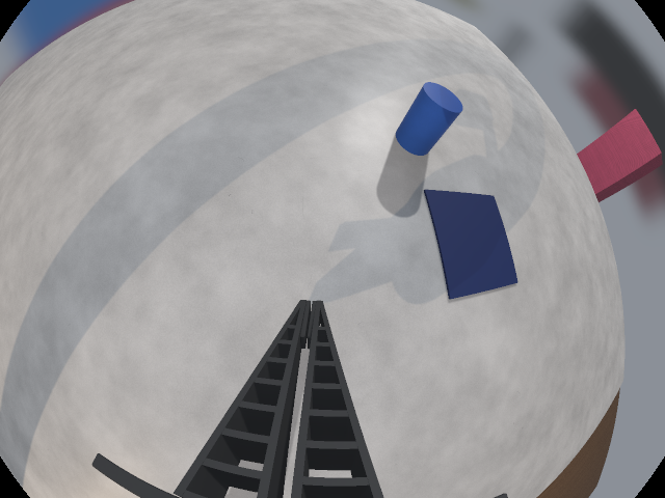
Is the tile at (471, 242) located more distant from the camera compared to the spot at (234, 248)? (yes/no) yes
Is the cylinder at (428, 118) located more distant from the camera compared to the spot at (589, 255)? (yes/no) no
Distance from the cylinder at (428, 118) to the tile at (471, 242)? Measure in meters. 0.10 meters
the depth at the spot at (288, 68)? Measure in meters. 0.20 meters
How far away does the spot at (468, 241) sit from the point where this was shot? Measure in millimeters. 170 millimeters
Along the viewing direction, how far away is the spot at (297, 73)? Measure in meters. 0.20 meters
